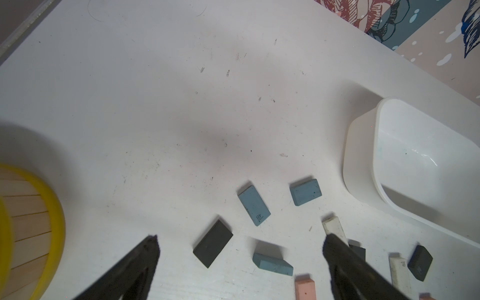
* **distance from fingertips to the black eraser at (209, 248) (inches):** 5
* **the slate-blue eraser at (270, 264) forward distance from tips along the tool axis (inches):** 2
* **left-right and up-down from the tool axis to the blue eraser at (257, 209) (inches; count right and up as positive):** [1, -3]
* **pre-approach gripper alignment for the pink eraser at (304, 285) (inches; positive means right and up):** [3, -6]
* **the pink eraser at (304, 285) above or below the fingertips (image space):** below
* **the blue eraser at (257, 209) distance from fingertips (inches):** 5
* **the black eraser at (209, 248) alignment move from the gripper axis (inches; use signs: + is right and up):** [-1, -4]
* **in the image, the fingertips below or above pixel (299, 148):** below
